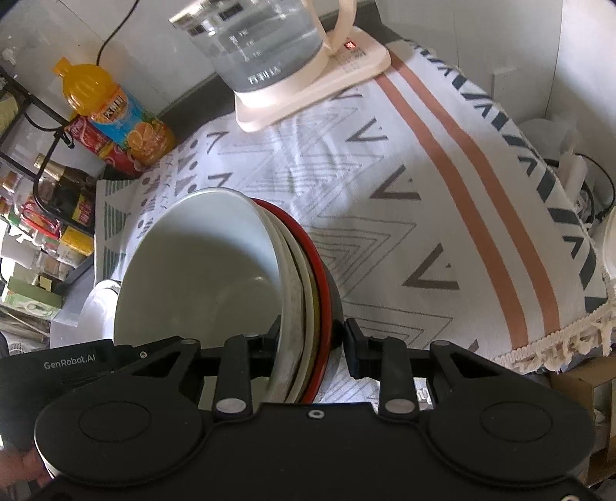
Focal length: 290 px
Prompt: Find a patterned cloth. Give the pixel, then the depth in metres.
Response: (x=404, y=193), 0.245 m

